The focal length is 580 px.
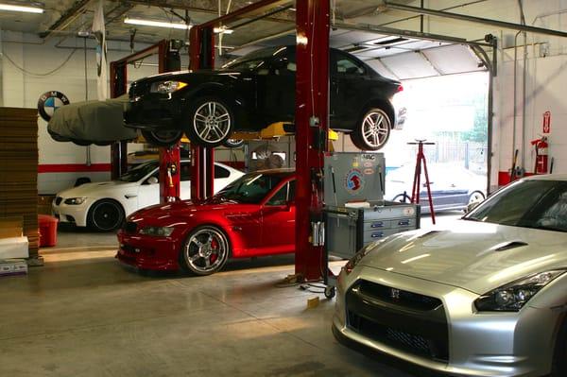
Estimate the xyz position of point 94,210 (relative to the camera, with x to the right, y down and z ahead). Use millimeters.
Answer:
(-3529, 407, 10883)

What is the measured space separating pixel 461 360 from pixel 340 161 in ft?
11.2

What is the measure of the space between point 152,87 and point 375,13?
6251mm

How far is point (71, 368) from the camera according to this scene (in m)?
4.02

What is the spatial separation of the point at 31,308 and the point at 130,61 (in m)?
7.68

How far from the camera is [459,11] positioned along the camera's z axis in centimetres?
1173

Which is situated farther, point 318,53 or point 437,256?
point 318,53

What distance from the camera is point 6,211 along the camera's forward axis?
7.94m

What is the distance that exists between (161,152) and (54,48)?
20.7ft

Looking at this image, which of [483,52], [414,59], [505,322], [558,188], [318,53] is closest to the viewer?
[505,322]

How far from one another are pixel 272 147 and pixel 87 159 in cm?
485

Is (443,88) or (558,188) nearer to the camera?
(558,188)

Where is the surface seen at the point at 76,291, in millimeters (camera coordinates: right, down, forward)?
(-2273, 1129, 6371)

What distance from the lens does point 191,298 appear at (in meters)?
6.05

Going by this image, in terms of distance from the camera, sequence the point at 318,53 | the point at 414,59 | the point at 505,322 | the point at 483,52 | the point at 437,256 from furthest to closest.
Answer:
the point at 414,59, the point at 483,52, the point at 318,53, the point at 437,256, the point at 505,322

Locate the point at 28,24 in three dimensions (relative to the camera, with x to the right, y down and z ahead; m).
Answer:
(-5.86, -3.78, 13.37)

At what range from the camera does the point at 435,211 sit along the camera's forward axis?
13.1 m

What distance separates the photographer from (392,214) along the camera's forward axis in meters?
6.02

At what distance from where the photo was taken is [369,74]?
7926mm

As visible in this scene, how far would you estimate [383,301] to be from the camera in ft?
11.4

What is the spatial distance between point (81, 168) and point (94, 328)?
1088cm

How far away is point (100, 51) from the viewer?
8.90 metres

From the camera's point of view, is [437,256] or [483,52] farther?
[483,52]
